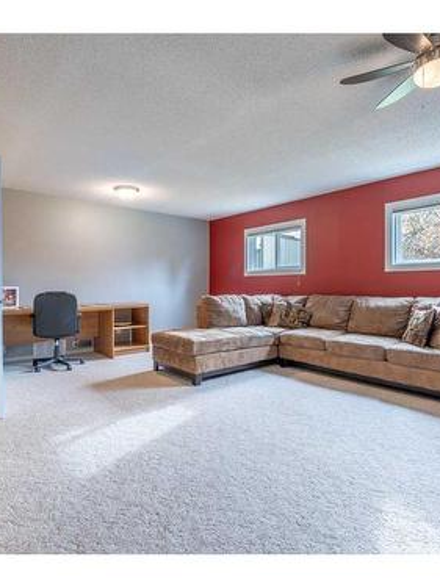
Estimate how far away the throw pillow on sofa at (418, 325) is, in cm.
325.2
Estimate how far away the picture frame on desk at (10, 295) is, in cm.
455.5
